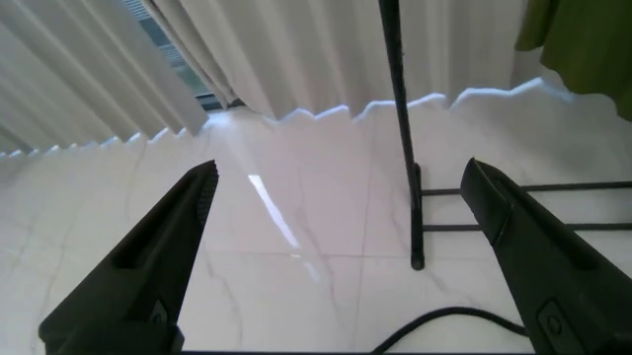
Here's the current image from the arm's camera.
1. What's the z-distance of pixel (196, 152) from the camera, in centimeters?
Around 170.8 cm
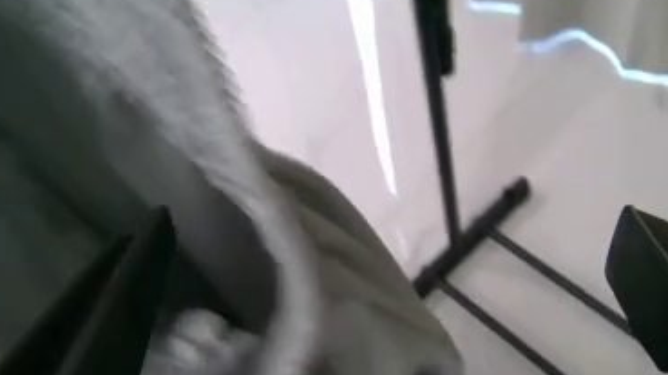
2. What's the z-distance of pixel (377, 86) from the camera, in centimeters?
Around 143.7 cm
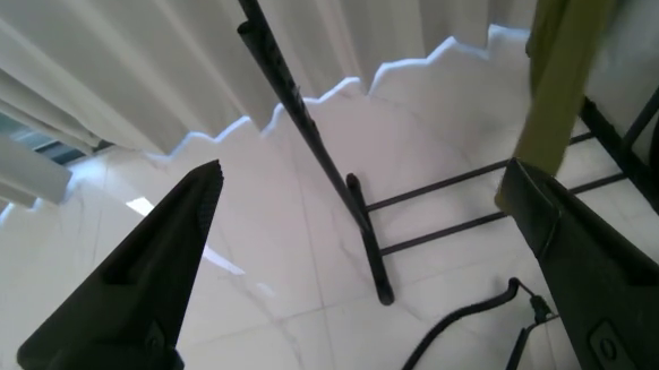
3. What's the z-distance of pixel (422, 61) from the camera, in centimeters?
Around 132.7 cm
